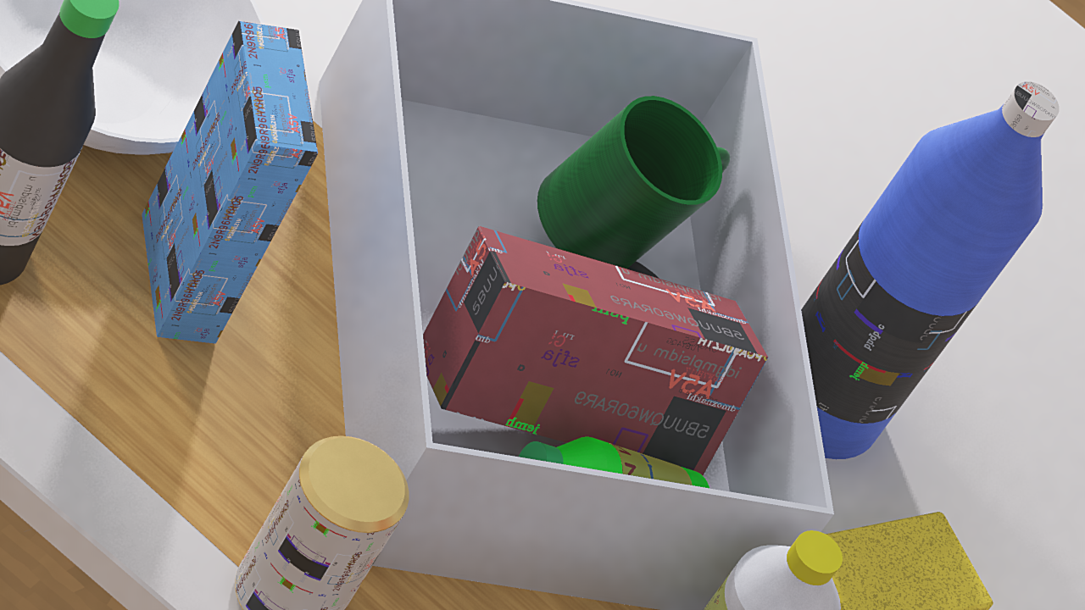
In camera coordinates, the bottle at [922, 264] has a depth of eight feet.
